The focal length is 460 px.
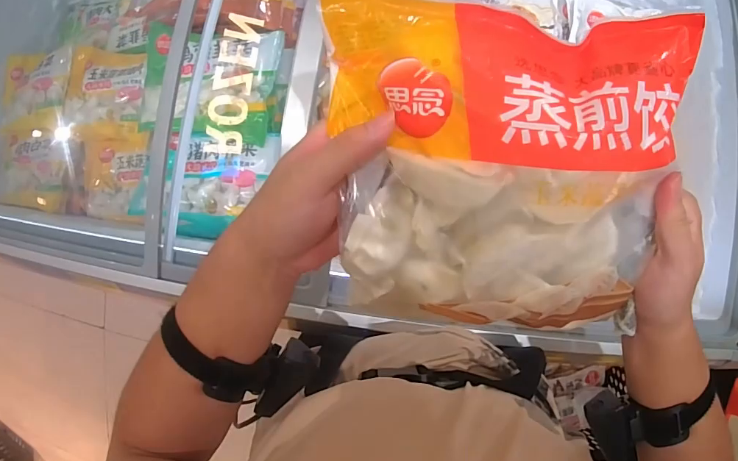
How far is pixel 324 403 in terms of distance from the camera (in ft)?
1.047

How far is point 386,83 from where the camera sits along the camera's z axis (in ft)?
0.774

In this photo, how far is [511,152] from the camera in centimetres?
21.7

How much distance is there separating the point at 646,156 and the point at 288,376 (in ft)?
0.944

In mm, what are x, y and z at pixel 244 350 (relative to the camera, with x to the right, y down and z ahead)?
(-86, 82, 298)

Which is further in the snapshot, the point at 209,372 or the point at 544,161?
the point at 209,372

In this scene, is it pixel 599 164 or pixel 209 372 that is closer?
pixel 599 164

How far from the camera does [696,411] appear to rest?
0.259 meters

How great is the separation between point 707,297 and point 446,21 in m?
0.635

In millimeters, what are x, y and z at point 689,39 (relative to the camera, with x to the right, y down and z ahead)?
(182, -112, 196)

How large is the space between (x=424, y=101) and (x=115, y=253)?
46.3 centimetres

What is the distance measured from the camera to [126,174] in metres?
0.845

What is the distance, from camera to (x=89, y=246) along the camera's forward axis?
1.716 ft

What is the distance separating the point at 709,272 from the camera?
1.882ft

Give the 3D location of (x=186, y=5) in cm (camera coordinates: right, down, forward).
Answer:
(-22.3, -27.1, 46.8)

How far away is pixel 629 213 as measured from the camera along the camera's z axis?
0.798 ft

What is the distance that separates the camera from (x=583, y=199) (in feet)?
0.725

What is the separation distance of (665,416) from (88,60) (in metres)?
1.024

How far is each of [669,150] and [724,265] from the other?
0.503m

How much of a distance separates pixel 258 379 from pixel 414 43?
10.00 inches
